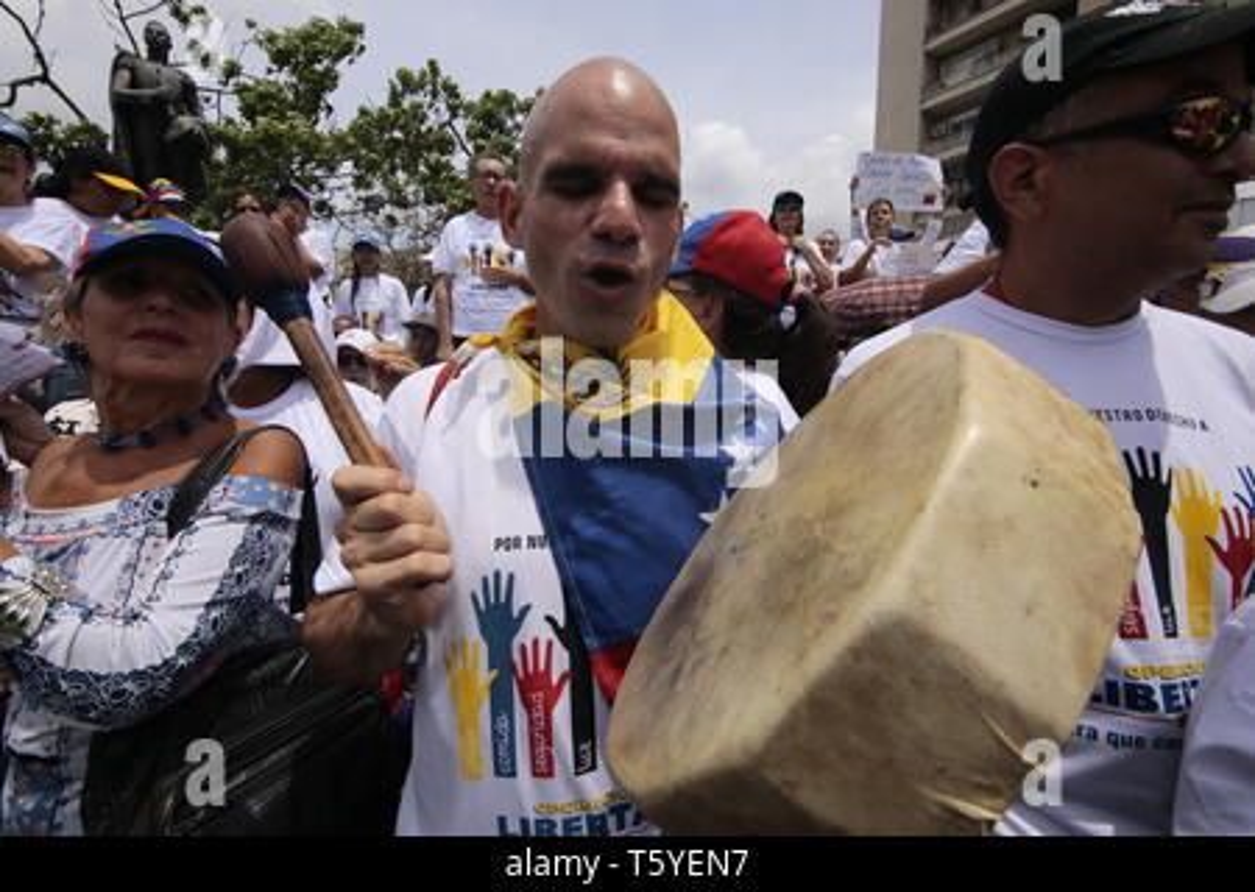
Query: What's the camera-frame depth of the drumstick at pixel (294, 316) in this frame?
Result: approximately 100.9 cm
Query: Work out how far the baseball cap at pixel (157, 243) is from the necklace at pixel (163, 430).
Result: approximately 21.1 cm
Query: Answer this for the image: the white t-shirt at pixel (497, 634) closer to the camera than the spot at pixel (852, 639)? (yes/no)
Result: no
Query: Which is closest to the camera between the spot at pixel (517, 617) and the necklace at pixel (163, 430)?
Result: the spot at pixel (517, 617)
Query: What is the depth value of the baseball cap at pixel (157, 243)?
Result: approximately 121.9 cm
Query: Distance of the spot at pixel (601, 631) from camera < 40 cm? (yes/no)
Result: no
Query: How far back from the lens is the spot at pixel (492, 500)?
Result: approximately 102.5 cm
